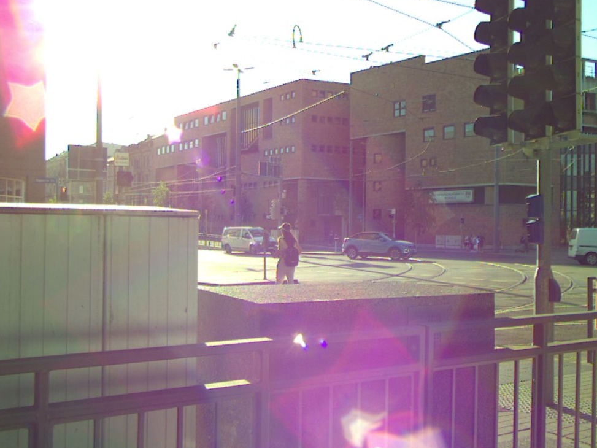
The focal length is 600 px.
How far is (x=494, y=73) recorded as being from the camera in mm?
5467

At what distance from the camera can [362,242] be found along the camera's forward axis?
35.2 meters

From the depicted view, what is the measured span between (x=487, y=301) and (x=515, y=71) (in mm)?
8651

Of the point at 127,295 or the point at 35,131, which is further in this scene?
the point at 35,131

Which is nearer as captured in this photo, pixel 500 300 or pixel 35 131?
pixel 500 300

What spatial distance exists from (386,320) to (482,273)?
11.7 m

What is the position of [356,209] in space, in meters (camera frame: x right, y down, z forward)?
(6.47, -1.57, 69.62)

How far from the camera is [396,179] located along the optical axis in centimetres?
7476

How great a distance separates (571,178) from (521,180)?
6.13 metres

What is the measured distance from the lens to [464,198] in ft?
250

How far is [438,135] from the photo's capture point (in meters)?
69.0

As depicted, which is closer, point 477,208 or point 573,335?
point 573,335

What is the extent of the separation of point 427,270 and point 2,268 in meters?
15.8

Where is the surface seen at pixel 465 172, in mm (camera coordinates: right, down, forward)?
(17713, -5338, 66599)

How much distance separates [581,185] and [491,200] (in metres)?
16.5

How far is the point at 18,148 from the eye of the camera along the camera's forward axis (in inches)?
1026

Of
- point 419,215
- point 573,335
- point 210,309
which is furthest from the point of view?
point 419,215

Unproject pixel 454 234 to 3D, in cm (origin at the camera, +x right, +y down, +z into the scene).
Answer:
(1667, 113, 6699)

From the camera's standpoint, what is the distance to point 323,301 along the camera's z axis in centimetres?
1255

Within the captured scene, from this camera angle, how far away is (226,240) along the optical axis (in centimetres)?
4423

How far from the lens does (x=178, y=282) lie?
16.1 m

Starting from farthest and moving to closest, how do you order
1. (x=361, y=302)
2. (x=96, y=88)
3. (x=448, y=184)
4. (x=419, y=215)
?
(x=448, y=184) → (x=419, y=215) → (x=96, y=88) → (x=361, y=302)

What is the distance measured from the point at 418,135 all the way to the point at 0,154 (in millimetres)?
52982
